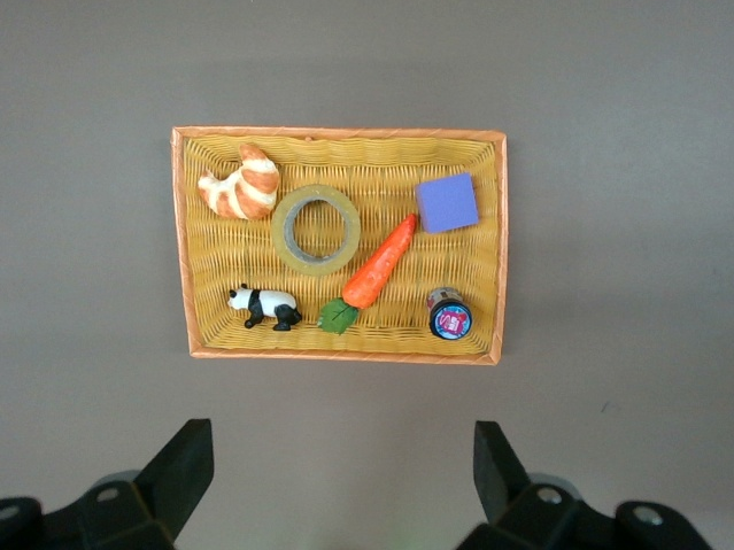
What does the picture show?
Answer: A top-down view of a yellow wicker basket on a grey surface, holding a croissant, a roll of tape, a carrot, a panda figure, a blue-purple block and a small dark-lidded jar, with black gripper fingers below it.
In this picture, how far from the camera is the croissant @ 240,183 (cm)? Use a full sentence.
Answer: The distance between the lens and the croissant @ 240,183 is 54.9 cm.
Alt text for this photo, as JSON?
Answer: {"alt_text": "A rectangular wicker basket on a grey surface holding a croissant, a roll of tape, a carrot, a toy panda, a blue-purple block and a small jar with a black lid, with two black gripper fingers at the bottom edge."}
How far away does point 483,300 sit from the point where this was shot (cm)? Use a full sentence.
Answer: The distance from the camera to point 483,300 is 56.8 cm.
